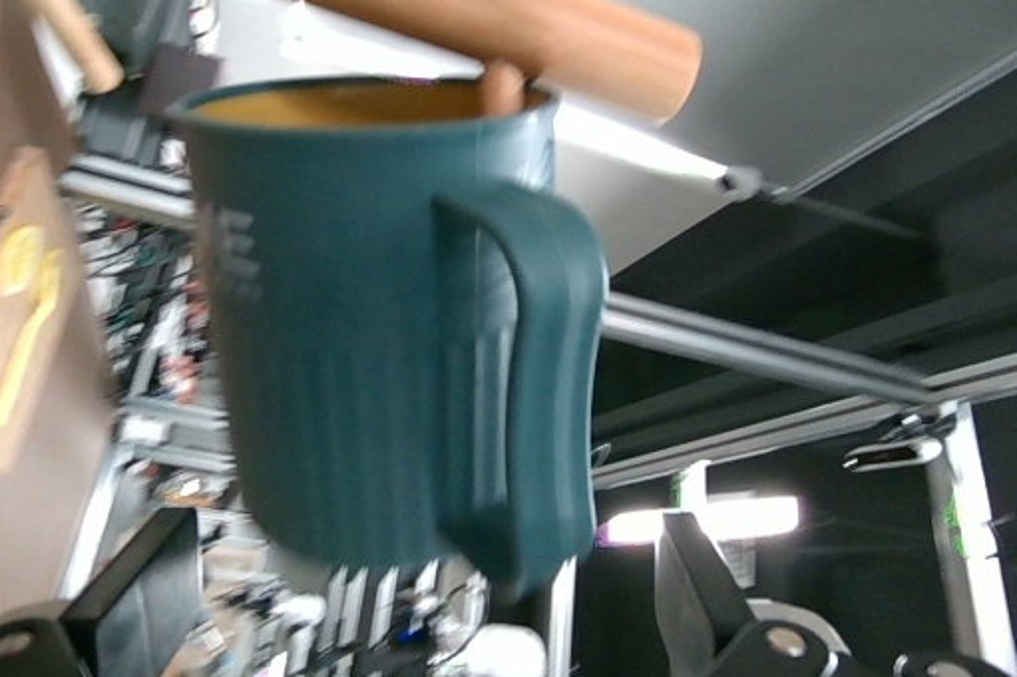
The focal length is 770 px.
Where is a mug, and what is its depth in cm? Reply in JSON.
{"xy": [406, 285], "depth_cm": 14.9}
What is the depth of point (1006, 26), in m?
2.96
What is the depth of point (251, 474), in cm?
17.5
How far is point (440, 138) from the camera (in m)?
0.14
